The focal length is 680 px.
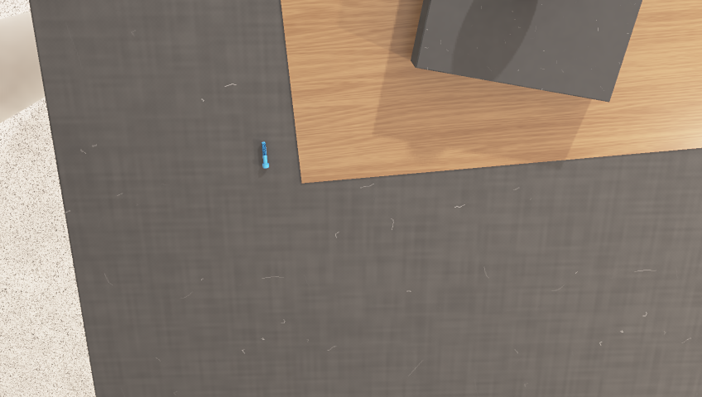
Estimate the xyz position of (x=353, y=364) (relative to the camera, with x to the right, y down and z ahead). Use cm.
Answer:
(0.2, 13.9, 56.6)

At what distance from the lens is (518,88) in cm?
48.5

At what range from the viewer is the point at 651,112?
1.622 ft

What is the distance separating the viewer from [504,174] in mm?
509

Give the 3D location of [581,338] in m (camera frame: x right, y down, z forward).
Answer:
(0.192, 0.117, 0.565)

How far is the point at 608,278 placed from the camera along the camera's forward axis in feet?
1.788

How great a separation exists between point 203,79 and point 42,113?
3.615 ft

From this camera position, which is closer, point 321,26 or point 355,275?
point 321,26

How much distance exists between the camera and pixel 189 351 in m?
0.556

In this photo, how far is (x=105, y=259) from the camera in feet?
1.717

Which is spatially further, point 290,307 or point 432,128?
point 290,307

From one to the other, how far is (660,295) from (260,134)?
1.139 ft

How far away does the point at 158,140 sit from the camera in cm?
49.0

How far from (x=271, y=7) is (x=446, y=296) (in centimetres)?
26.1

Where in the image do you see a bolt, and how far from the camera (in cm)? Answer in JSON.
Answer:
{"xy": [264, 155], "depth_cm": 49.3}

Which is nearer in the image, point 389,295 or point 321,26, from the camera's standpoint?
point 321,26

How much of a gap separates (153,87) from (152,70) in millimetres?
12

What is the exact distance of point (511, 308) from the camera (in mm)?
552
